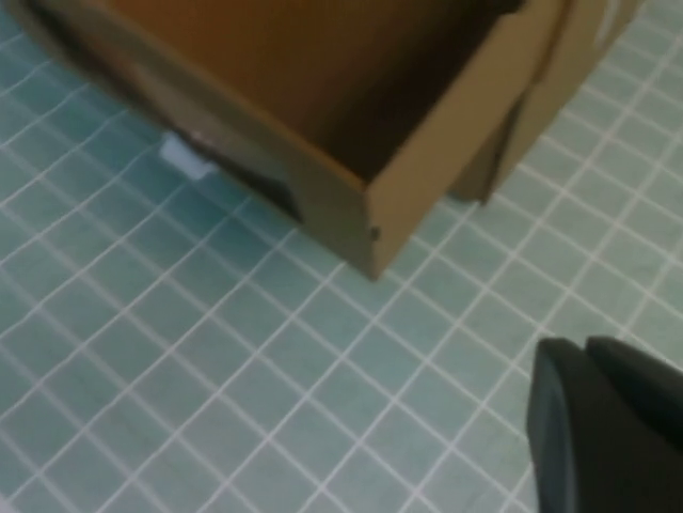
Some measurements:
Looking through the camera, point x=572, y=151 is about 57.6 centimetres away.
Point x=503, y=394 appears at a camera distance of 46.3 centimetres.
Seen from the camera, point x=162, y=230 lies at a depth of 52.1 centimetres.
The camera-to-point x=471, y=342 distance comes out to 48.2 centimetres.
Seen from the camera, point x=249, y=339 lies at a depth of 47.8 centimetres.
